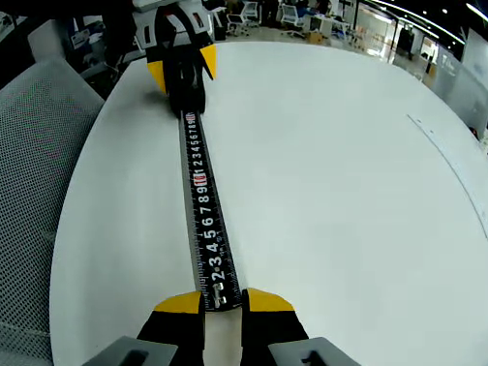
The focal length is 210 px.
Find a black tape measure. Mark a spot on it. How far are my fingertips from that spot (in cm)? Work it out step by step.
Where the fingertips would meet: at (230, 283), depth ≈ 12.5 cm
Black tape measure: at (218, 280), depth ≈ 12.0 cm
Forward = object depth - fingertip depth = 12.0 - 12.5 = -0.5 cm
Right of the fingertips ≈ -0.8 cm
Down from the fingertips ≈ -0.5 cm
Distance = sqrt(forward^2 + right^2 + down^2) = sqrt((-0.5)^2 + (-0.8)^2 + (-0.5)^2) = 1.1 cm
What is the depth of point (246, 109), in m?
0.247
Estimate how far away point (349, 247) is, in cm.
14.0
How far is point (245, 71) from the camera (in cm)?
32.5
